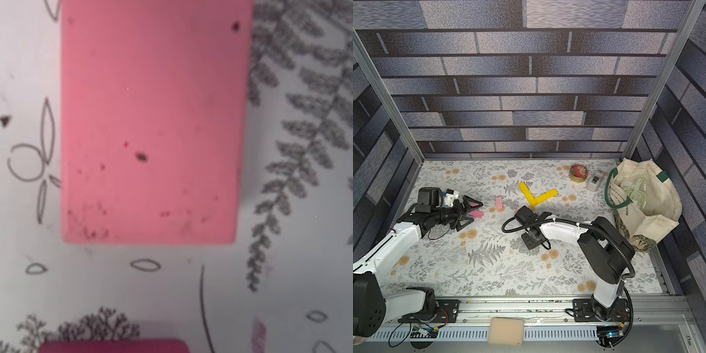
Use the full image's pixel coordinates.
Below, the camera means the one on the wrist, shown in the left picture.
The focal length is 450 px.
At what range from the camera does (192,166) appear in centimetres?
7.4

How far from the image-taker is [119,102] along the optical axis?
71 millimetres

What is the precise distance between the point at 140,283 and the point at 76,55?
0.044 metres

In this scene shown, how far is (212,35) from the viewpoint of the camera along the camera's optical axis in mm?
72

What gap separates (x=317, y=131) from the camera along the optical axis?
93 millimetres

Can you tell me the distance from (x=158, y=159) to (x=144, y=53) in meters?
0.015

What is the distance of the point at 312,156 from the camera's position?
0.094 m

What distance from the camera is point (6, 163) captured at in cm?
8.2

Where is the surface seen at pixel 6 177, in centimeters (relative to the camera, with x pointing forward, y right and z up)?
(8.3, -3.2, 0.0)

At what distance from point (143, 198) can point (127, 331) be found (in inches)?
1.27

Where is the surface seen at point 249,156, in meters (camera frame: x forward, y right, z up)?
(0.091, 0.013, 0.003)

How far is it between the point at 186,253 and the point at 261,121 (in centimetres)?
2.8

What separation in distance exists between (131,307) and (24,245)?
0.024 meters

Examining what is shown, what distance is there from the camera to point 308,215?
96mm

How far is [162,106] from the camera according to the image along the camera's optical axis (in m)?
0.072

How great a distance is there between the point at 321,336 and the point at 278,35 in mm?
58

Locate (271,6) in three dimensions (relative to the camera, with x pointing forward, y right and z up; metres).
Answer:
(0.088, 0.016, 0.028)

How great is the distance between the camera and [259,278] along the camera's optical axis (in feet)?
0.313
